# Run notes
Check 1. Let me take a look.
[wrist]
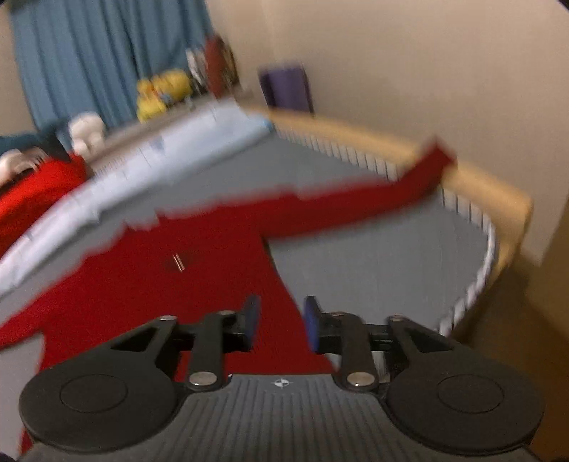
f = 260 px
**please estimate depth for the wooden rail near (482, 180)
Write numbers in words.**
forty-two centimetres

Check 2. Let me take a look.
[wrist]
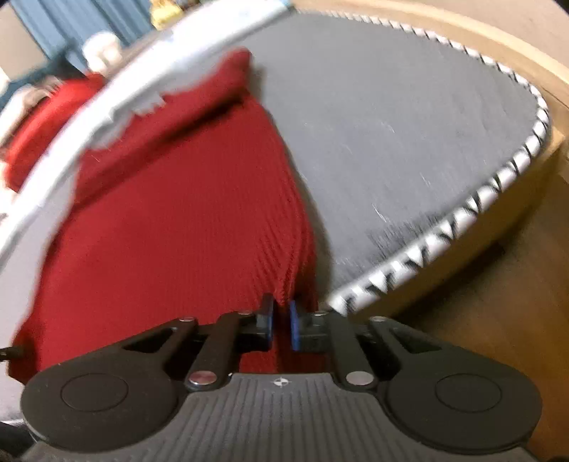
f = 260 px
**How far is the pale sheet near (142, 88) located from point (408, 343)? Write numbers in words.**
ninety-three centimetres

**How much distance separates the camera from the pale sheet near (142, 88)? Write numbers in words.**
sixty-eight centimetres

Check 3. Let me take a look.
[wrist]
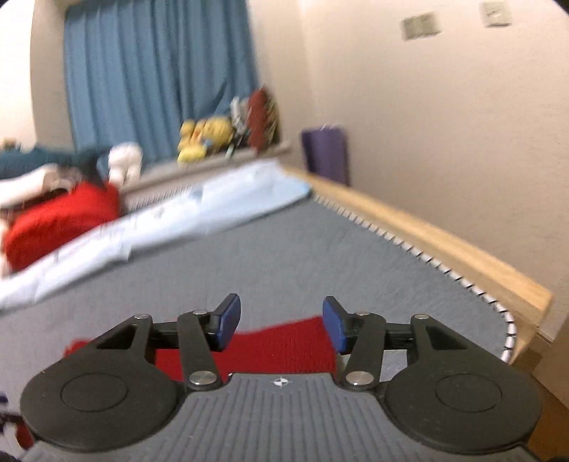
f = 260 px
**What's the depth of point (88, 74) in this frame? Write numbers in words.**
one hundred forty-seven centimetres

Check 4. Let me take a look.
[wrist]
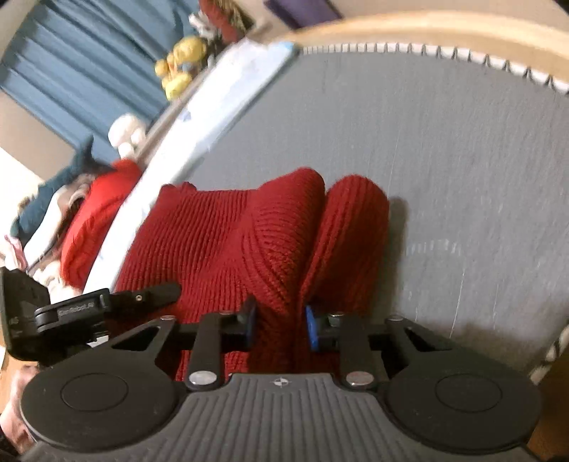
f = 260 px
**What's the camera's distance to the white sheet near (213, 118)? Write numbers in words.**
seventy-eight centimetres

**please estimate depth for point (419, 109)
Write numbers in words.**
twenty-eight centimetres

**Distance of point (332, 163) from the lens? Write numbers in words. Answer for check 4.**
thirty-five centimetres

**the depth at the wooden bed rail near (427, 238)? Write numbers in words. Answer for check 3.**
fifty-six centimetres

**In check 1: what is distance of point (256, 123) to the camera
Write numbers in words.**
one hundred centimetres

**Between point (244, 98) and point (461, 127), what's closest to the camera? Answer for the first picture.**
point (461, 127)

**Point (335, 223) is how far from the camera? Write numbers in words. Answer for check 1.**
forty-six centimetres

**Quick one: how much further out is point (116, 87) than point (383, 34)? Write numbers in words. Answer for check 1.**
eighty-five centimetres

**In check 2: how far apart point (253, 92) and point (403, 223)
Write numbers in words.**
thirty-four centimetres

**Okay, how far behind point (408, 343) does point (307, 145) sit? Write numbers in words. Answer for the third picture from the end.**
twenty centimetres

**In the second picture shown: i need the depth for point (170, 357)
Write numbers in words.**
six centimetres

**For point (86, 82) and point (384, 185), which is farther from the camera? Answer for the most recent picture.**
point (86, 82)

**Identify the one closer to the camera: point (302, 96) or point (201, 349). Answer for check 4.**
point (201, 349)

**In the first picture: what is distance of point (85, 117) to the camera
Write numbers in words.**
one hundred seventeen centimetres

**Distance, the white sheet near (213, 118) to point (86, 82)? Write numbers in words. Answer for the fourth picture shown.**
one hundred seventy-three centimetres

